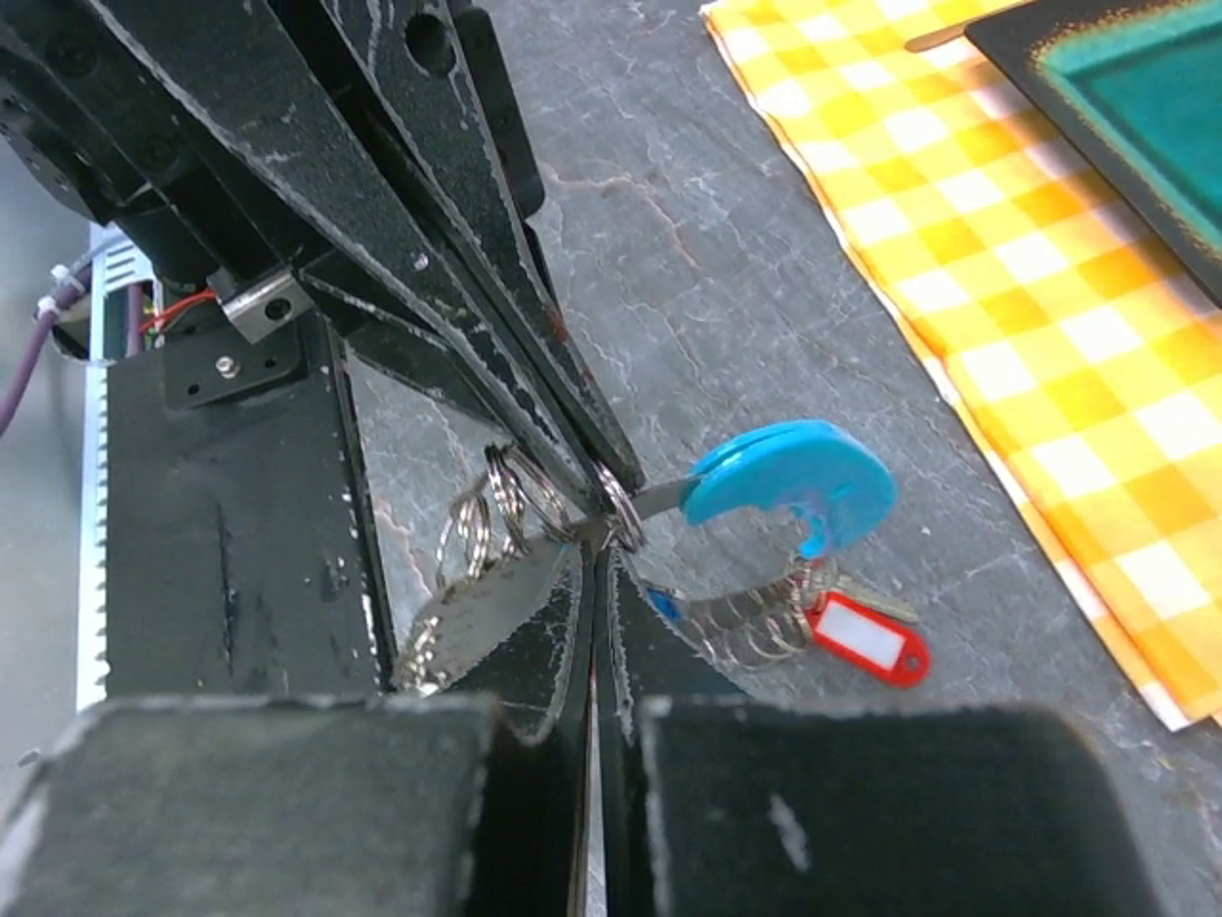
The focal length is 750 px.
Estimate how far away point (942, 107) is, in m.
0.398
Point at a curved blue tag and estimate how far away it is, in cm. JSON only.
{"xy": [804, 467], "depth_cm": 16.1}
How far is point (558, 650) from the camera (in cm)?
9.4
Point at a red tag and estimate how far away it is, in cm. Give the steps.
Location: (860, 635)
Edge pixels: (812, 609), (926, 671)
Size in pixels = √((926 - 812)² + (671 - 609)²) = 130 px
Real size ≈ 4.6 cm
Distance from the camera = focal length · real size / size in pixels = 750 · 4.6 / 130 = 26.5 cm
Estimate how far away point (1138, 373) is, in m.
0.311
